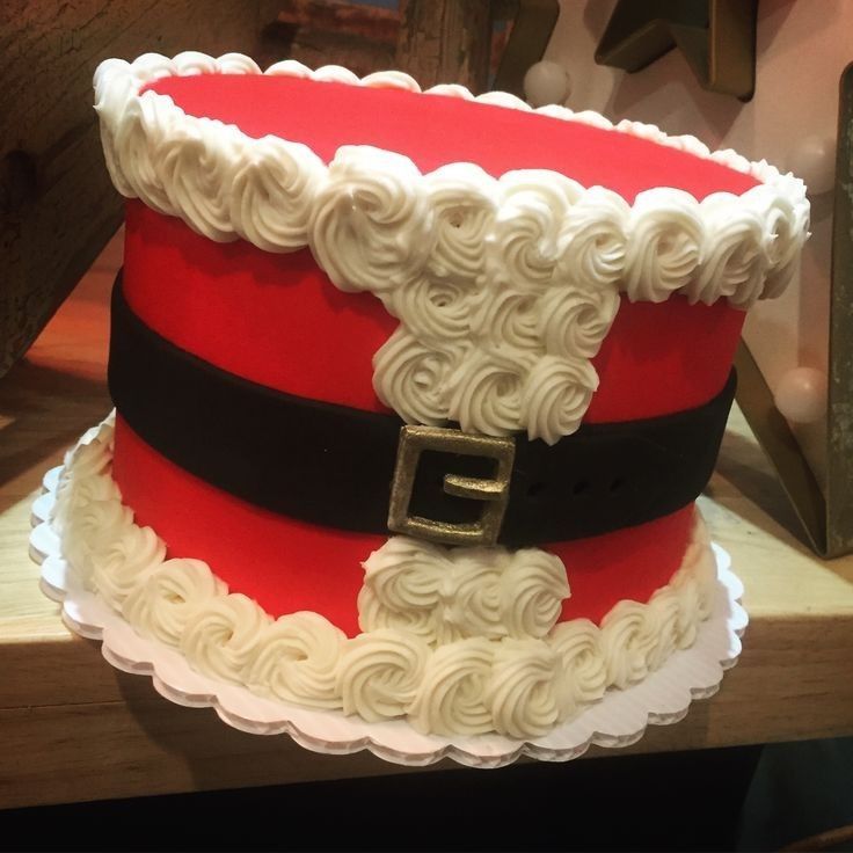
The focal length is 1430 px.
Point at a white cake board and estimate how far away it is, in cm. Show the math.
Position in the image: (395, 738)
Opposite edges: (65, 622), (714, 692)
Size in the image = sqrt((714 - 65)**2 + (692 - 622)**2) = 653 px
True size ~ 22.7 cm
Depth = focal length * true size / size in the image = 1430 * 22.7 / 653 = 49.7 cm
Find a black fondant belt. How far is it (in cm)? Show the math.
Position in the image: (364, 454)
Opposite edges: (118, 408), (698, 491)
Size in the image = sqrt((698 - 118)**2 + (491 - 408)**2) = 586 px
True size ~ 19.7 cm
Depth = focal length * true size / size in the image = 1430 * 19.7 / 586 = 48.1 cm
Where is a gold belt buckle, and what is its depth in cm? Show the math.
Position in the image: (451, 485)
Opposite edges: (393, 481), (509, 488)
Size in the image = sqrt((509 - 393)**2 + (488 - 481)**2) = 116 px
True size ~ 3.8 cm
Depth = focal length * true size / size in the image = 1430 * 3.8 / 116 = 46.8 cm
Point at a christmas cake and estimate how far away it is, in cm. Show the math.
Position in the image: (413, 388)
Opposite edges: (111, 336), (720, 440)
Size in the image = sqrt((720 - 111)**2 + (440 - 336)**2) = 618 px
True size ~ 20.9 cm
Depth = focal length * true size / size in the image = 1430 * 20.9 / 618 = 48.4 cm
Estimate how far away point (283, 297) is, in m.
0.464
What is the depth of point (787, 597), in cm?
64.6
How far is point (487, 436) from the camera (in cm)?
46.7
